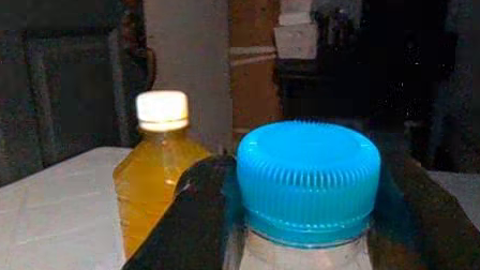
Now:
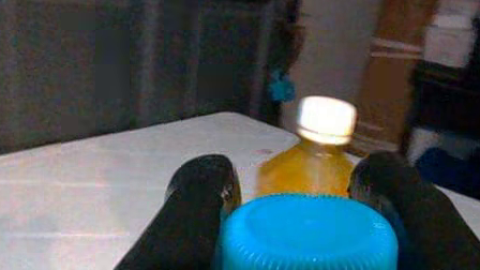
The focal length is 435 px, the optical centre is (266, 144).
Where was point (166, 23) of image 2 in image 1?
[1, 72]
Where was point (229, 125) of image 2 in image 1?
[104, 159]
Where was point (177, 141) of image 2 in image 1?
[46, 190]
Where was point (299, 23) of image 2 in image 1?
[148, 46]
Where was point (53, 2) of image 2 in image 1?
out of view
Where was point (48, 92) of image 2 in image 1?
out of view
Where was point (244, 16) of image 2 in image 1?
[88, 50]
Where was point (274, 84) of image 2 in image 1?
hidden
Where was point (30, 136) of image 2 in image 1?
out of view
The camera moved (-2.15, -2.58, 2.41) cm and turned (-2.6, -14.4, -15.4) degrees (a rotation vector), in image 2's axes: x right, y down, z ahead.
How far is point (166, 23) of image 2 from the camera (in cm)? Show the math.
Match in image 1: (1, 72)
Lens distortion: small
Corrected for the turn = (1, 72) rotated by (2.6, 14.4, 15.4) degrees = (158, 12)
Parallax in y = 12 - 23 = -11 px
Pixels from centre = 12 - 144 = -132 px
Depth = (focal length * move down - pixels from centre * move ahead) / parallax = (435 * (-2.58) - (-132) * 2.41) / (-11) = (-1122.3 - (-318.12)) / (-11) = -804.18 / (-11) = 73.1 cm
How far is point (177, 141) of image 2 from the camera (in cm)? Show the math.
Match in image 1: (46, 190)
Lens distortion: small
Corrected for the turn = (46, 190) rotated by (2.6, 14.4, 15.4) degrees = (168, 126)
Parallax in y = 126 - 141 = -15 px
Pixels from centre = 126 - 144 = -18 px
Depth = (focal length * move down - pixels from centre * move ahead) / parallax = (435 * (-2.58) - (-18) * 2.41) / (-15) = (-1122.3 - (-43.38)) / (-15) = -1078.92 / (-15) = 71.9 cm
